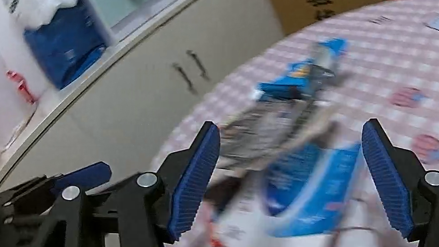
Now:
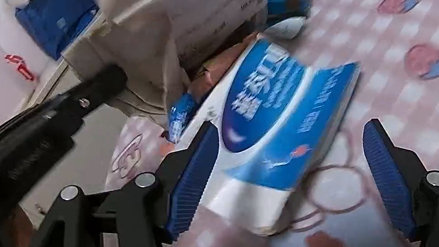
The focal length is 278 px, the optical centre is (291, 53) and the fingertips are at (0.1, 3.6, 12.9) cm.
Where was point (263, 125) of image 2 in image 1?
[295, 193]
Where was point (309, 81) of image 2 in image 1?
[331, 160]
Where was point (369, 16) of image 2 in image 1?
[382, 107]
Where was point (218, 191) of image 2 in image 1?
[258, 245]
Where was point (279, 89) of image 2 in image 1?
[306, 167]
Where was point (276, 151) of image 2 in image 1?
[306, 212]
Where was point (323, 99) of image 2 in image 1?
[344, 170]
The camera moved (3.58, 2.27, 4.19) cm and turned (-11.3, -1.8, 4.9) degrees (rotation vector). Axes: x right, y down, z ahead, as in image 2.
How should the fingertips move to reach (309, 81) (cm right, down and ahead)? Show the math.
Match in image 1: (331, 160)
Lens distortion: too large to triangulate
Depth by eye ~ 17.3 cm
Right of the camera = (x - centre x) * depth / focal length = (309 - 291) * 17.3 / 278 = 1.1 cm
Down from the camera = (y - centre y) * depth / focal length = (81 - 53) * 17.3 / 278 = 1.7 cm
From the fingertips = (right, down, depth) - fingertips = (1.1, 1.7, 17.3) - (0.1, 3.6, 12.9) = (1.0, -1.9, 4.4) cm
Is that point where the fingertips would close? no
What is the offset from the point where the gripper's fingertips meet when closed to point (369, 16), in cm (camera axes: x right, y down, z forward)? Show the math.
Match in image 1: (382, 107)
Lens distortion: too large to triangulate
Depth by eye ~ 21.4 cm
Right of the camera ~ 6.3 cm
Down from the camera ~ -3.0 cm
From the fingertips = (right, down, depth) - fingertips = (6.3, -3.0, 21.4) - (0.1, 3.6, 12.9) = (6.2, -6.6, 8.5) cm
Is that point where the fingertips would close? no
